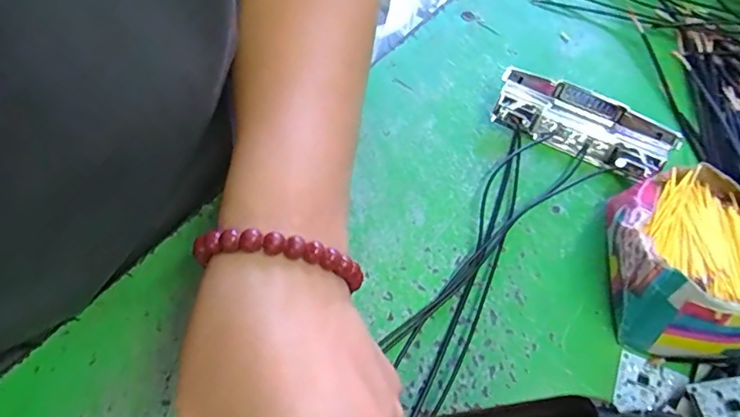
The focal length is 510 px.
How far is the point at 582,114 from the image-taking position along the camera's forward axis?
301mm

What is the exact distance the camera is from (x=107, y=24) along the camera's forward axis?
150 mm

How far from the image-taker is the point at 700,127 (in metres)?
0.307

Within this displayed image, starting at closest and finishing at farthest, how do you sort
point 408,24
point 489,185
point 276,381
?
point 276,381
point 489,185
point 408,24

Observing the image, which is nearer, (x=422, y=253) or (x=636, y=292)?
(x=636, y=292)

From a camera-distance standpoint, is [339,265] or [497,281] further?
[497,281]

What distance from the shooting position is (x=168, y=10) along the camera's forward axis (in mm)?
162

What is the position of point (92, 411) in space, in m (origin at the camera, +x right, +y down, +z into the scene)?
(-0.117, 0.085, 0.216)

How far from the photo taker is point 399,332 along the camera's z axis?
0.242 meters

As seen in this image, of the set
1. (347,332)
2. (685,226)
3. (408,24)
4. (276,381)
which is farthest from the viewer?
(408,24)

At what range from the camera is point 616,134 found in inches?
11.61

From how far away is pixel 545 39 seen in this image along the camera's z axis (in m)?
0.345

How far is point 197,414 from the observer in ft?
0.541

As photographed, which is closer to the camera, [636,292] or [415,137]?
[636,292]

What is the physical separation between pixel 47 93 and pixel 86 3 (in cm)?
2.8

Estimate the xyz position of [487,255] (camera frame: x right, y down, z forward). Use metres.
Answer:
(0.060, 0.024, 0.260)

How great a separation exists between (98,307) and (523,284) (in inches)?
8.00

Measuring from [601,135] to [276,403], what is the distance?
0.237m

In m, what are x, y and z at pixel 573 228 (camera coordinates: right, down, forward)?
(0.109, 0.011, 0.275)

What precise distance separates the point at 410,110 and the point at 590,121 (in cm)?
10.5

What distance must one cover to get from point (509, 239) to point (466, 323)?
0.052 meters

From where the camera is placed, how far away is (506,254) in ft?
0.869

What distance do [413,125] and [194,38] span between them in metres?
0.153
